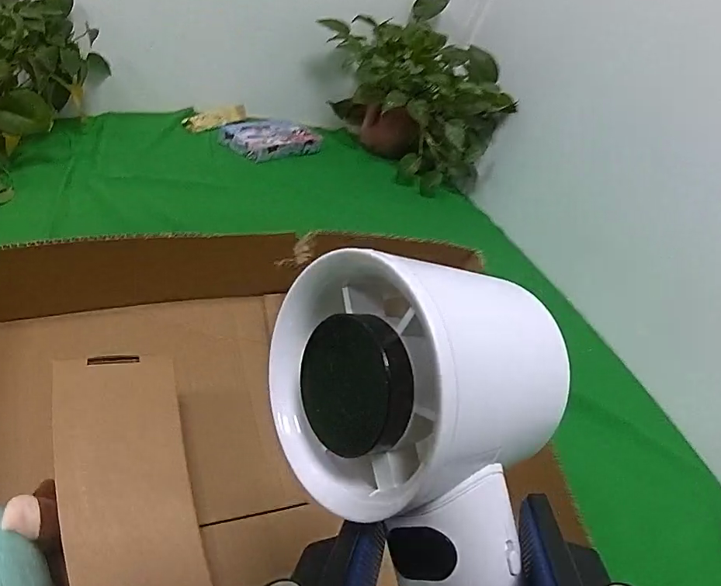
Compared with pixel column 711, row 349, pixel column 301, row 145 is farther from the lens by 15.5 inches.
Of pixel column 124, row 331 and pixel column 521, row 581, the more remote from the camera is pixel column 124, row 331.
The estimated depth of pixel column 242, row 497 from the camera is 11.6 inches.
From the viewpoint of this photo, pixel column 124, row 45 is 34.6 inches away.
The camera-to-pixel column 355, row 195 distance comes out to 35.4 inches.
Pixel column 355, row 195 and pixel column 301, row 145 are 7.3 inches apart.
